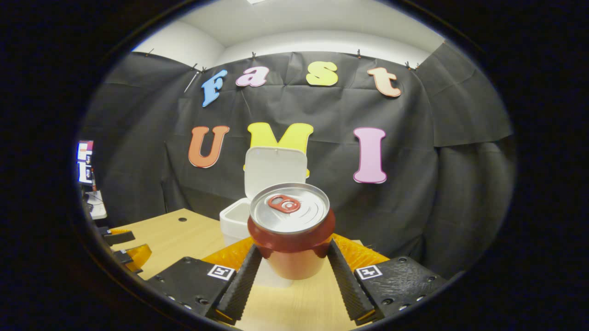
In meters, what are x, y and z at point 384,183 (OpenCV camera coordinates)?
(0.413, 0.068, 0.598)

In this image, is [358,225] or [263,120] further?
[263,120]

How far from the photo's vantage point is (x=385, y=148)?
588 mm

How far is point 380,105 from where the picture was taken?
602 mm

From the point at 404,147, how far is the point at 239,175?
2.812 ft

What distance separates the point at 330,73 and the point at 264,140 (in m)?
0.600

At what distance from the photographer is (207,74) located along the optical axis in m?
0.770

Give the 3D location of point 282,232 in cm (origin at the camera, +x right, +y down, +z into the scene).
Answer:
(-0.9, 4.3, 8.3)

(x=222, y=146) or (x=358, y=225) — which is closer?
(x=358, y=225)

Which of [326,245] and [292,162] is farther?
[292,162]

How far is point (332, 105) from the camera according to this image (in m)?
0.675

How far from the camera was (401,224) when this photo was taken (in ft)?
1.901

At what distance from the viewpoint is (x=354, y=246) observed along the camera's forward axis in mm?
104

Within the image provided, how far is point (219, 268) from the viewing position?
0.061 meters

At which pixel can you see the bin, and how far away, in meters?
[233,220], 0.270 meters

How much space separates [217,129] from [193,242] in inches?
28.11

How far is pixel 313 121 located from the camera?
0.687 metres

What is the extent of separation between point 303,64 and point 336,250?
1.035m
